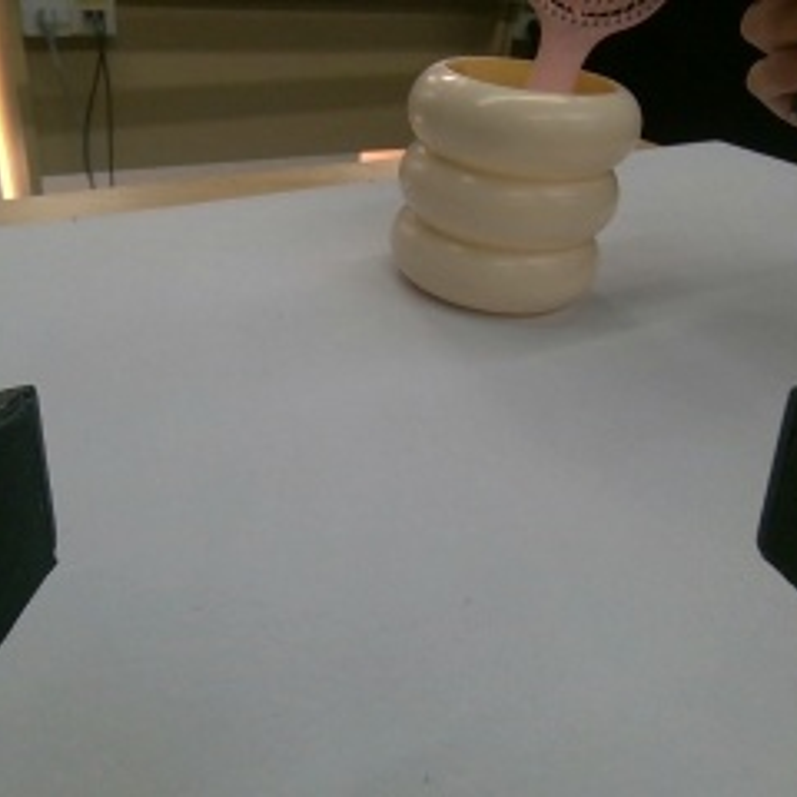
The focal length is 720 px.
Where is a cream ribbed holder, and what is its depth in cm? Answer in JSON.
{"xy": [506, 177], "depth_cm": 30.5}
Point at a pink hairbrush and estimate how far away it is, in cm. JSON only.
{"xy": [566, 51], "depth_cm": 31.4}
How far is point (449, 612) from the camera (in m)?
0.20
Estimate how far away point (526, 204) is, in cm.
30.6
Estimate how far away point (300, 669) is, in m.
0.18
